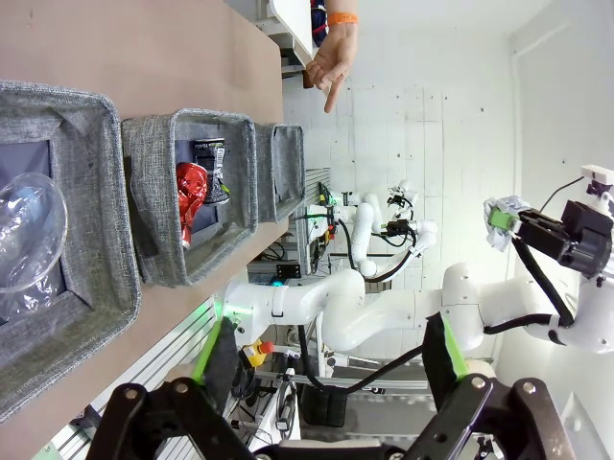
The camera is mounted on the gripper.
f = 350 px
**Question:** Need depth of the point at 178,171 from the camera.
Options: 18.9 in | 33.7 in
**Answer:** 18.9 in

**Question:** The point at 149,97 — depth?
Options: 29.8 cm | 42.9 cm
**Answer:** 42.9 cm

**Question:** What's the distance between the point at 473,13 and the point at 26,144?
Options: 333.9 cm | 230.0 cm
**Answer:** 333.9 cm

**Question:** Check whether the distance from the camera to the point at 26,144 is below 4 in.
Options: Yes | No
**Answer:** No

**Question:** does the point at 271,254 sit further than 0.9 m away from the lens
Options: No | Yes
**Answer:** Yes

